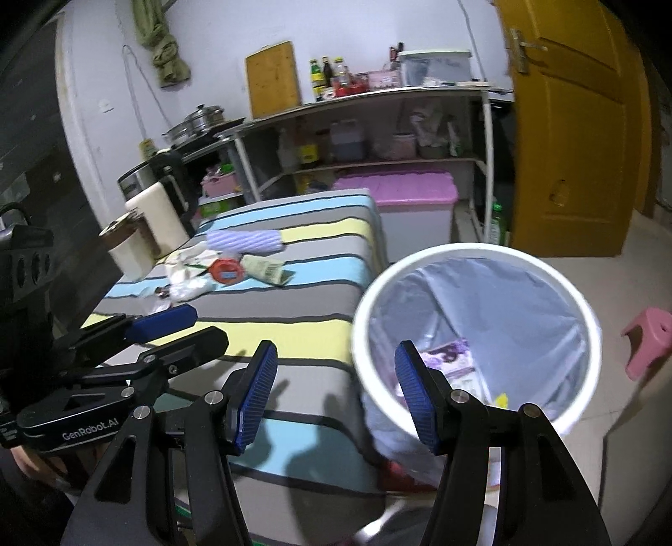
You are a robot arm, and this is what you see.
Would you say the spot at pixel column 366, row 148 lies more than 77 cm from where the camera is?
yep
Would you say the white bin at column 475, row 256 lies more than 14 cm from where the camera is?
yep
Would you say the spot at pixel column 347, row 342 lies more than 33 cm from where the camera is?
nope
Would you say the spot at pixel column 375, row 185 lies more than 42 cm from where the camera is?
yep
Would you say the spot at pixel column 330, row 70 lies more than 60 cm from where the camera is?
yep
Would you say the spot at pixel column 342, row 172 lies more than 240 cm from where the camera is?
nope
